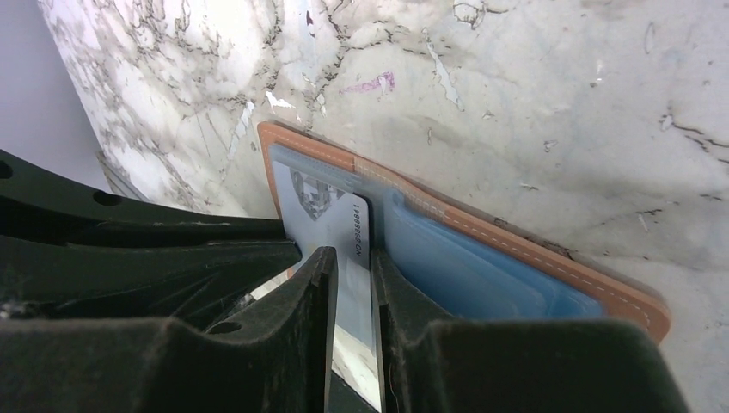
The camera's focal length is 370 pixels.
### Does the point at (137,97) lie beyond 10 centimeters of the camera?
yes

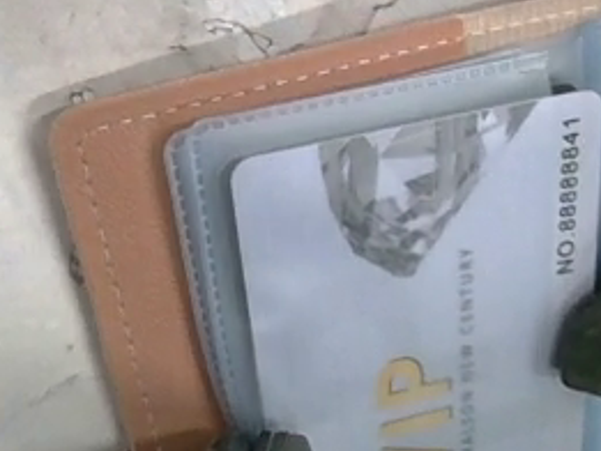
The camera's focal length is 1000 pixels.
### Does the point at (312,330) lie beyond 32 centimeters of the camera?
no

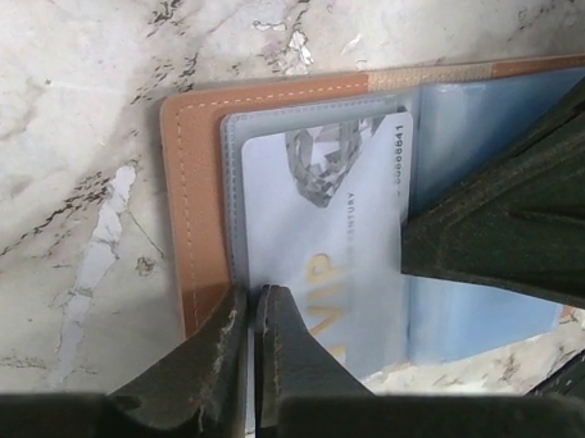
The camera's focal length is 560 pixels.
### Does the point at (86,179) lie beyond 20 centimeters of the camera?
no

